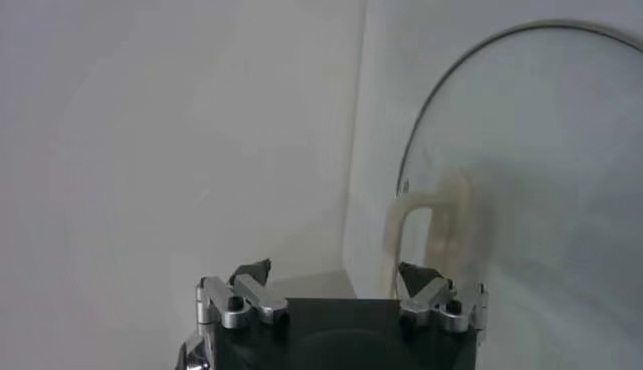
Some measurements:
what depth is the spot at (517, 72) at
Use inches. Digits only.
7.9
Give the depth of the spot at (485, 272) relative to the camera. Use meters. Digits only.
0.231
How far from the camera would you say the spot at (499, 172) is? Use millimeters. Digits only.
216
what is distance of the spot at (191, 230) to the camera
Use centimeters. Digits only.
57.5
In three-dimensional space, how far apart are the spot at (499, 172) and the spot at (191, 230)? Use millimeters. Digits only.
506
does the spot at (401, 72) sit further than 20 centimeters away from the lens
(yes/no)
yes
